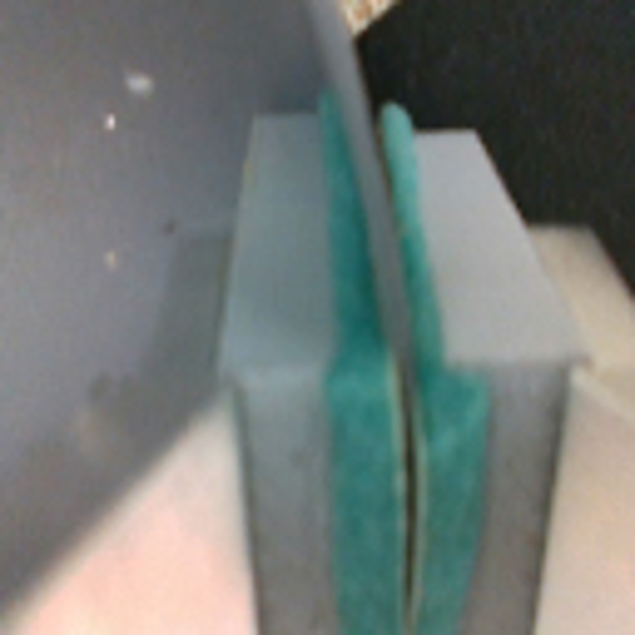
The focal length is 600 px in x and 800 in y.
At what distance from the camera does the point at x=553, y=171 appear (cm)? Round it.
Answer:
7 centimetres
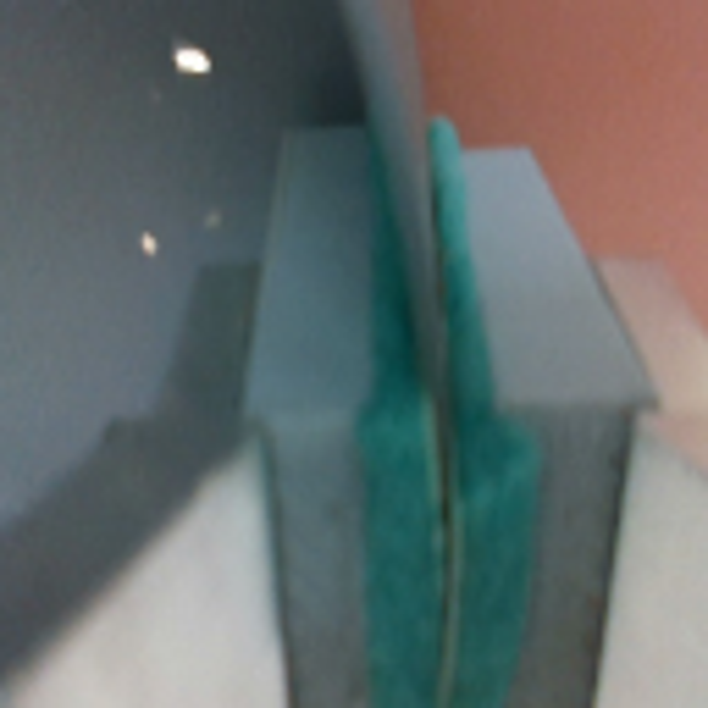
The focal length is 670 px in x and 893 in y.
At what distance from the camera does the point at x=660, y=224 appear (cm)? Round it.
Answer:
13 centimetres
